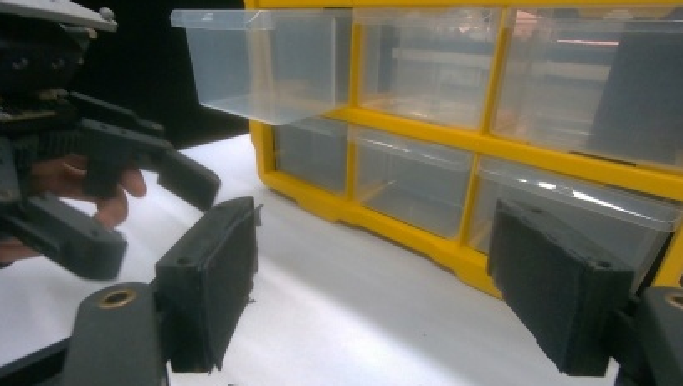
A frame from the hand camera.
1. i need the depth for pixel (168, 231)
351 millimetres
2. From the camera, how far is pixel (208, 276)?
65 millimetres
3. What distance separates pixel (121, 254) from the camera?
146 millimetres
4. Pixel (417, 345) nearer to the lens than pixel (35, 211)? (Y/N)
N
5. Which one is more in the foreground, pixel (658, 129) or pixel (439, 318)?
Pixel (658, 129)
